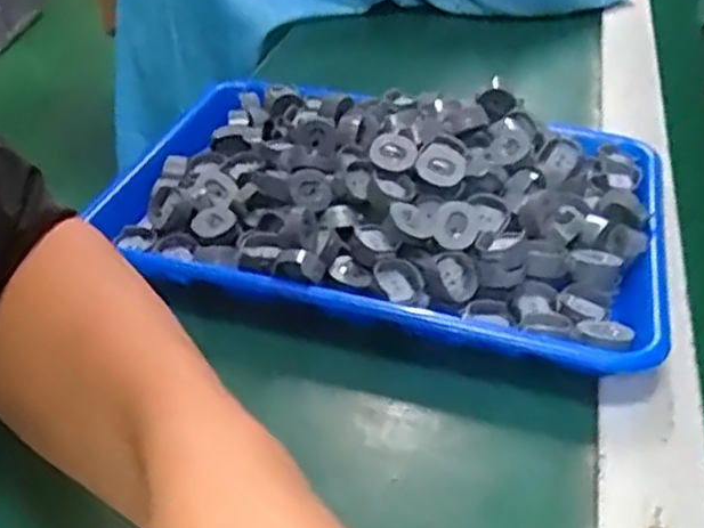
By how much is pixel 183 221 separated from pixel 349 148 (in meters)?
0.119

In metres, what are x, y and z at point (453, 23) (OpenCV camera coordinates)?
(0.107, -0.254, 0.888)

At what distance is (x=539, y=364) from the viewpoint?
1.460ft

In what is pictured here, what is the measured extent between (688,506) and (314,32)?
651mm

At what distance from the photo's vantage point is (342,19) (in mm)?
887

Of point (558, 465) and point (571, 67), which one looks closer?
point (558, 465)

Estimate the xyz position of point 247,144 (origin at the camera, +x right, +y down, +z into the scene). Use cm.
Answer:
(-7.4, -8.5, 58.7)

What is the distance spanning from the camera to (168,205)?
0.511 m

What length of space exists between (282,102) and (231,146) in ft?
0.168

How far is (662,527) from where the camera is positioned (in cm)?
36.6

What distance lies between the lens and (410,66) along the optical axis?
0.872m

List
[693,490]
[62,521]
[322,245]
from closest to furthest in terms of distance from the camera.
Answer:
[62,521] → [693,490] → [322,245]

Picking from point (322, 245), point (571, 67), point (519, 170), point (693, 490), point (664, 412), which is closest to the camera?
point (693, 490)

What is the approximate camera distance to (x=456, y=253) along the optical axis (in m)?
0.467

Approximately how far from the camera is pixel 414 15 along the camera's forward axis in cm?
90.7

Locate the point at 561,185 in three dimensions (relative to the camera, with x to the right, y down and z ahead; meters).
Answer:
(0.134, -0.050, 0.543)

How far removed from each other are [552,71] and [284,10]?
0.284 meters

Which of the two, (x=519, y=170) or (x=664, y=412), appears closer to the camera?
(x=664, y=412)

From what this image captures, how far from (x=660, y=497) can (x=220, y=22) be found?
684 millimetres

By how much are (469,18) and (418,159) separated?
0.439 metres

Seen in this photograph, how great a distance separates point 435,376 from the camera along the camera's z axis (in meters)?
0.443

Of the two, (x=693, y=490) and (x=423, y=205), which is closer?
(x=693, y=490)

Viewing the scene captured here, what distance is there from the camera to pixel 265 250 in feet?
1.521
